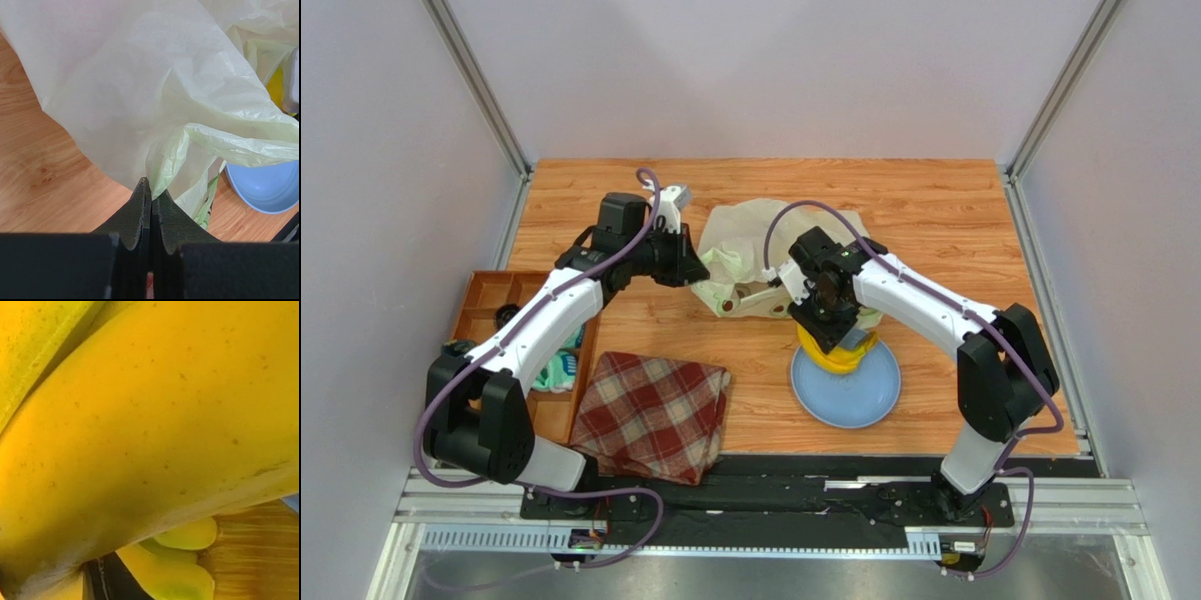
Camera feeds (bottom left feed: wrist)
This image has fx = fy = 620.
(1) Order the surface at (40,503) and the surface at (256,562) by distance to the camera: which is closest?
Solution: the surface at (40,503)
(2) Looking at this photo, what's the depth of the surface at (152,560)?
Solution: 7.1 inches
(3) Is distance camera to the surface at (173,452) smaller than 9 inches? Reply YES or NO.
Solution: YES
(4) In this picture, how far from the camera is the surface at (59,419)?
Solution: 4.2 inches
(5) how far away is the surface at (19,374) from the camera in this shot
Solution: 4.6 inches
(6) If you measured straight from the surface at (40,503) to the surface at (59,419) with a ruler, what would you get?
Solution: 0.7 inches
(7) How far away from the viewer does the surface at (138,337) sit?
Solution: 3.8 inches
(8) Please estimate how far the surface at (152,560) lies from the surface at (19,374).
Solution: 3.3 inches
